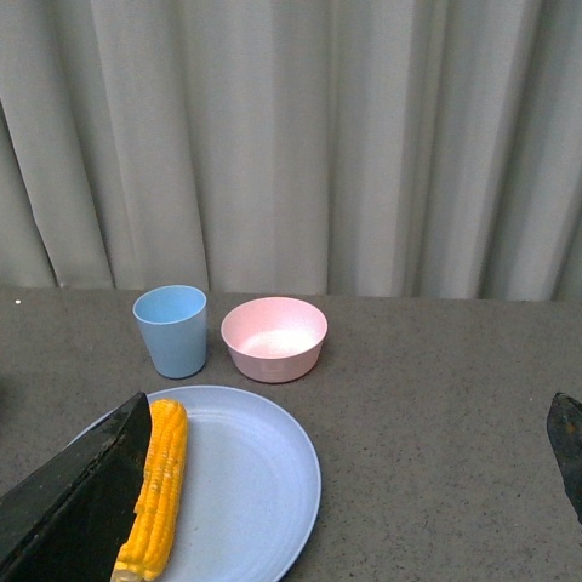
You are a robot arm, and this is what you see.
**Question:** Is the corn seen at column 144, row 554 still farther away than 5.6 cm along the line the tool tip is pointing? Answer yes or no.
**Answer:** Yes.

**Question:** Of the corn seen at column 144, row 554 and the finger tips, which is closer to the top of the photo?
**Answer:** The finger tips are closer to the top edge than the corn seen at column 144, row 554.

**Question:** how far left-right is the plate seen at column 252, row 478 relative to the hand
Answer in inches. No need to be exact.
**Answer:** Best guess: 2 in to the left.

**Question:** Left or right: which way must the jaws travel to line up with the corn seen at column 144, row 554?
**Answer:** Left, I think.

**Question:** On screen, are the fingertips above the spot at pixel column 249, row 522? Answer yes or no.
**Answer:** Yes.

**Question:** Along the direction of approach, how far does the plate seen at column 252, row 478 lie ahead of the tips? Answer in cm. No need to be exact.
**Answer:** Around 21 cm to go.

